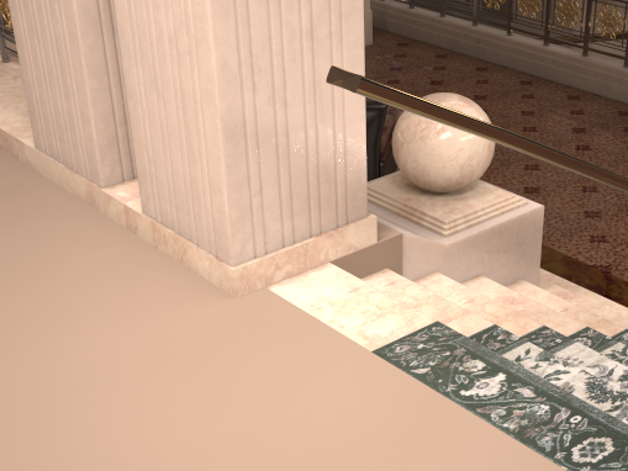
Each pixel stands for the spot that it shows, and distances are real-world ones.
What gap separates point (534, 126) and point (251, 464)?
19.3ft

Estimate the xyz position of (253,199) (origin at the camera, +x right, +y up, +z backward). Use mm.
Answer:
(-231, 137, -4246)

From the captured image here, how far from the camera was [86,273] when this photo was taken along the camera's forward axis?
4565mm

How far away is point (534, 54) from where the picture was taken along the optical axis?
32.0 feet

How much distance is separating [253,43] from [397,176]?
70.3 inches

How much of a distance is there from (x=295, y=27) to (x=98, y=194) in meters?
1.45

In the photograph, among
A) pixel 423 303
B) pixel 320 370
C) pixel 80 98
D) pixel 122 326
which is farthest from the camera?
pixel 80 98

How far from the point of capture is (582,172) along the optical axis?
439cm

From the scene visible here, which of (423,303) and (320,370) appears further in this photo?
(423,303)

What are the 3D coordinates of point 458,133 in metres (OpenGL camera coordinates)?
(0.68, 0.47, -5.14)

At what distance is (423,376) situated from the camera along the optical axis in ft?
12.3

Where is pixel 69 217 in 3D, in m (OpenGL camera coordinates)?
(-1.12, 0.08, -5.07)

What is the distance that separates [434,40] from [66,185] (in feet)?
20.1

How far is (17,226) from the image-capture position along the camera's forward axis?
5.01 metres

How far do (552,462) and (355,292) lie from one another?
1273mm

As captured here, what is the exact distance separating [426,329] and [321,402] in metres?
0.60

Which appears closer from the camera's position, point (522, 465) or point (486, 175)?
point (522, 465)

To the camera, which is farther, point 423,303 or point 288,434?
point 423,303

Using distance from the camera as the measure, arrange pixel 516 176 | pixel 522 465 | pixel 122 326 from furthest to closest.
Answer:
pixel 516 176 > pixel 122 326 > pixel 522 465

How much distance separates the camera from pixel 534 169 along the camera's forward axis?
7880 mm

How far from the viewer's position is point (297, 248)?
4440mm

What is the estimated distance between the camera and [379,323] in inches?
161

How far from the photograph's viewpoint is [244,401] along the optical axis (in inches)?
144
